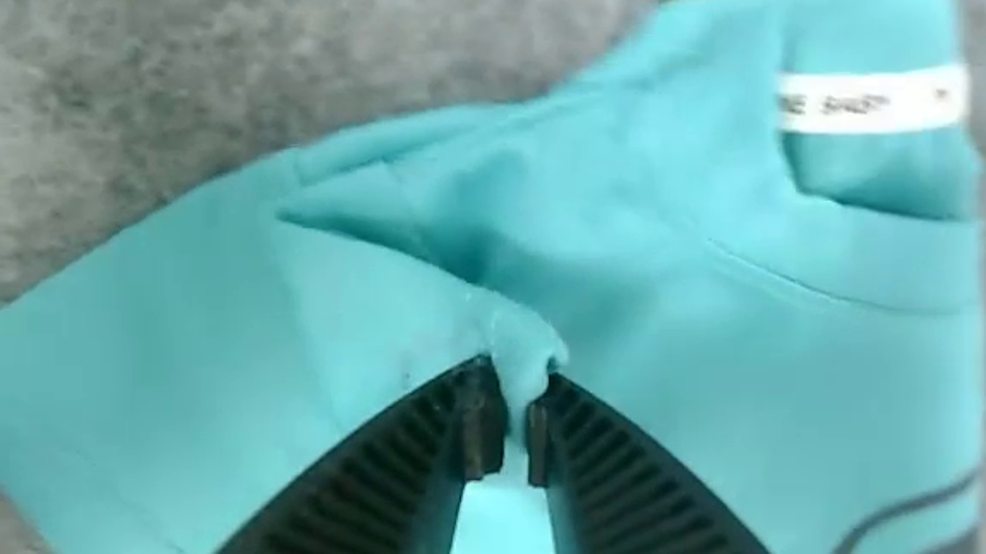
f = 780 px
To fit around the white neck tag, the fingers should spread 1cm.
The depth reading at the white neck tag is 14cm.
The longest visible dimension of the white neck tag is 3cm.
